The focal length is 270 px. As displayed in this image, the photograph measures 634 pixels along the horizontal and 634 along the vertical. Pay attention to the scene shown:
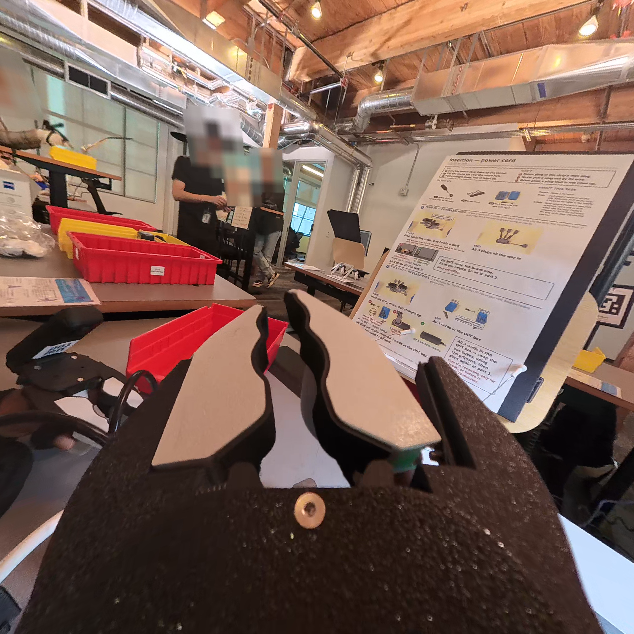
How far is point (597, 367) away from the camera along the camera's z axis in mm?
1530

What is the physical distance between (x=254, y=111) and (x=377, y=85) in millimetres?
1995

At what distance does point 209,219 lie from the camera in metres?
2.421

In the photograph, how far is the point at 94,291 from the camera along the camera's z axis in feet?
2.380

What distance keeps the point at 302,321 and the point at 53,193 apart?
10.463 feet

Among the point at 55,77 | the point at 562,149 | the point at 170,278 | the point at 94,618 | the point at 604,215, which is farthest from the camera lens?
the point at 55,77

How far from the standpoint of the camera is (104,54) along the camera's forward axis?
13.393 ft

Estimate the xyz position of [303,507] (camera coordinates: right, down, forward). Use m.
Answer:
(-0.003, 0.037, 0.051)

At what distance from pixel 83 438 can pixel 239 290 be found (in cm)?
81.3

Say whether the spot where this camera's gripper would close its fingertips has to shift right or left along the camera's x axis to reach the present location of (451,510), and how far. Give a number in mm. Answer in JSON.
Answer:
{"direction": "right", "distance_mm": 25}

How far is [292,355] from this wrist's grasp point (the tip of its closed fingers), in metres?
0.627

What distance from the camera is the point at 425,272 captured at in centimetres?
49.6

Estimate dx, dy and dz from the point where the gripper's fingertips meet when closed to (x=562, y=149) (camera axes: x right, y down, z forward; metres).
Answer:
(3.600, -2.456, 3.760)

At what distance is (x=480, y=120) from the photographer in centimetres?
379.2

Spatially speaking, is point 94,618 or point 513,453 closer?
point 94,618

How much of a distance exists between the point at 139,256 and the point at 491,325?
0.943 metres

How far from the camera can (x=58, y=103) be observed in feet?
15.644

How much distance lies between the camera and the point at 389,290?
1.728 feet

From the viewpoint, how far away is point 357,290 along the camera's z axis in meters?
1.972

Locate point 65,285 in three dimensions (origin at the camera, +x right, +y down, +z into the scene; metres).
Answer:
(-0.681, -0.086, 0.720)

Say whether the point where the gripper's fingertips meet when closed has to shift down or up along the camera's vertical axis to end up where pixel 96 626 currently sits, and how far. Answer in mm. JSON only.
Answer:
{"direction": "down", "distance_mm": 51}

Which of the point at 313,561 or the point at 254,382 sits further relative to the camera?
the point at 254,382

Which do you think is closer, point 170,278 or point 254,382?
point 254,382

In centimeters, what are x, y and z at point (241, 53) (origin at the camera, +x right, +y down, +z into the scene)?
(-90.9, -316.8, 320.4)

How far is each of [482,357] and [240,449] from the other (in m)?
0.437

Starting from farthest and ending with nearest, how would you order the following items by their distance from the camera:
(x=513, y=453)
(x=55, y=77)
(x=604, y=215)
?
(x=55, y=77)
(x=604, y=215)
(x=513, y=453)

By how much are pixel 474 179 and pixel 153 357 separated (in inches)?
27.70
